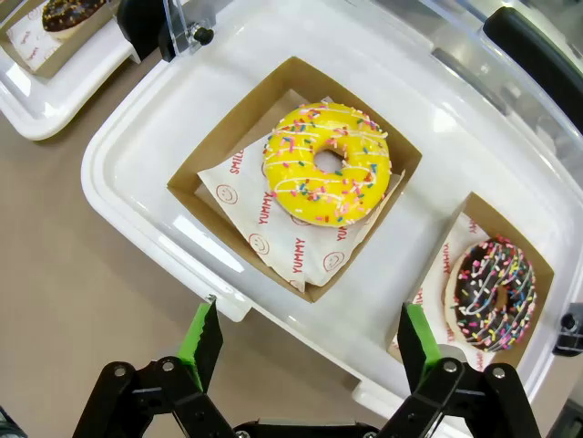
Work out how far the spot at pixel (145, 215) is from the camera's viewpoint. Give it in cm.
About 23.5 cm.
Give the depth of the spot at pixel (405, 115) relative to the camera. Give it in cm.
About 27.4 cm.
Tell me how far into the scene the spot at pixel (97, 226) sits, measured from the camera. Give it in cm.
About 23.9 cm.
Of the spot at pixel (53, 161) and the spot at pixel (412, 45), which has the smaller depth?
The spot at pixel (53, 161).
Seen from the camera, which is farther off, the spot at pixel (415, 57) or the spot at pixel (531, 352)?
The spot at pixel (415, 57).
In three-dimensional space, how far apart are the spot at pixel (97, 226) and the spot at pixel (412, 45) (cm)?
About 33.5 cm.
Checking: how far is the spot at pixel (415, 57) from the spot at pixel (145, 215) (cm)?
About 28.6 cm.
